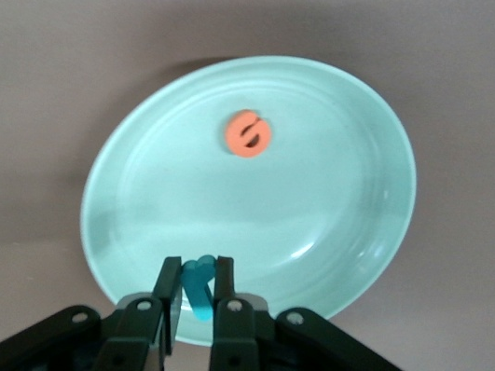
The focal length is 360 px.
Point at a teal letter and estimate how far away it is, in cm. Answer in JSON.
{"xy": [199, 285], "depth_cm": 14.5}
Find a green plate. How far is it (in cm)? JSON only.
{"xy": [333, 230], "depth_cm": 24.8}
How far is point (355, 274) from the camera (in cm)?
24.9
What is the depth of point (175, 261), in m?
0.151
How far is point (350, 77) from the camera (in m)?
0.184
